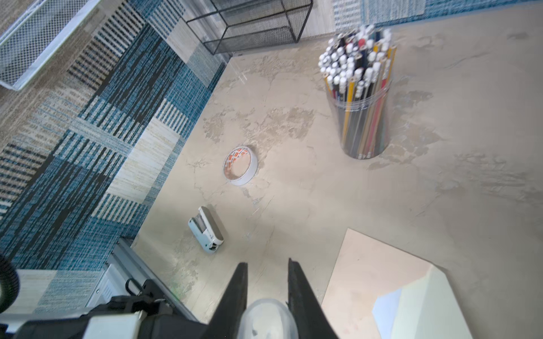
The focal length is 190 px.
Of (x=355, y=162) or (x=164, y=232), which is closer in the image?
(x=355, y=162)

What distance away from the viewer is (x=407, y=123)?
34.4cm

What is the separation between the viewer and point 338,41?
0.239 metres

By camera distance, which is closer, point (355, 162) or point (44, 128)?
point (355, 162)

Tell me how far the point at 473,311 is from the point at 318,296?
7.21 inches

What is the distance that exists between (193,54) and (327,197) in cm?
66.6

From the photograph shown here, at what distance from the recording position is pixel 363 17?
485 millimetres

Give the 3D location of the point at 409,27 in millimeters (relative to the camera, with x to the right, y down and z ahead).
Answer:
(312, -290, 425)

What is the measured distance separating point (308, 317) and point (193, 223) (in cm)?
43.6

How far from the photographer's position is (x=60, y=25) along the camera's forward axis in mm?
399

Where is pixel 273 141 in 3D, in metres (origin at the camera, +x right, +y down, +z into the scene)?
(0.012, -0.058, 0.472)

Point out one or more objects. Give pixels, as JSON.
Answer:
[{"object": "clear cap", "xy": [266, 320]}]

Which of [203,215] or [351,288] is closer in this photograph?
[351,288]

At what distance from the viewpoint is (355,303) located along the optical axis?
27.7 cm

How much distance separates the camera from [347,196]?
34.2 cm

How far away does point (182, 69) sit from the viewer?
0.665 metres

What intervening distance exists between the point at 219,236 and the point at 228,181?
0.130 metres

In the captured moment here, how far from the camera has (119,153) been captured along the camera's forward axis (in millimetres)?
564
